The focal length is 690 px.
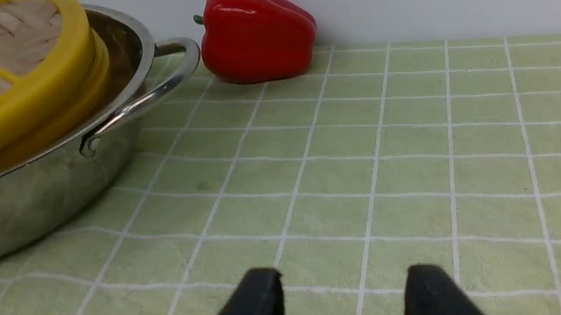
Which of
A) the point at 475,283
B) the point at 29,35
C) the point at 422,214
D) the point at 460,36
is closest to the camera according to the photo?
the point at 475,283

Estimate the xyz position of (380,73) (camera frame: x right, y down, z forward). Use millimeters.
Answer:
(69, -58, 468)

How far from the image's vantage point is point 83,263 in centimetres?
34.0

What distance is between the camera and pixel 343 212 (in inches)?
13.61

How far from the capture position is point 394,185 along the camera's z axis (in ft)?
1.178

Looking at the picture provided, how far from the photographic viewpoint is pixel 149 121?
0.447 metres

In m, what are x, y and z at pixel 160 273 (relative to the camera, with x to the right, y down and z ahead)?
(-0.056, 0.054, 0.325)

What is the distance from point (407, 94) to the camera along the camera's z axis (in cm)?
43.7

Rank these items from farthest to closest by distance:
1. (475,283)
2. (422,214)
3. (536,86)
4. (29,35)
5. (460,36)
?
(460,36) → (536,86) → (29,35) → (422,214) → (475,283)

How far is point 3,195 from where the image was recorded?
31.0 cm

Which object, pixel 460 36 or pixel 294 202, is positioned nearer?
pixel 294 202

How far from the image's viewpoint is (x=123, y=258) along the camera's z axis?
0.338 m

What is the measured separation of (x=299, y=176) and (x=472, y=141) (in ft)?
0.329

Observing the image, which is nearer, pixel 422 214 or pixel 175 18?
pixel 422 214

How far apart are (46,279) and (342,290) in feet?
0.463

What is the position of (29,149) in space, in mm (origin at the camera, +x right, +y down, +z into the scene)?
(-116, -4, 323)

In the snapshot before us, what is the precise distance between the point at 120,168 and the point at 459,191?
0.187 meters

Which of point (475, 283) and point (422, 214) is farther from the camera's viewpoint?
point (422, 214)

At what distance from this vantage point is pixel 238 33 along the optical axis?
1.486 feet

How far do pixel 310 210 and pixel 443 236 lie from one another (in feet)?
0.224

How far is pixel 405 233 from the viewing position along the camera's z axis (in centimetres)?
32.6

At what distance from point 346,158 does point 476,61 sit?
0.462ft

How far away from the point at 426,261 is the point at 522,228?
0.166 feet
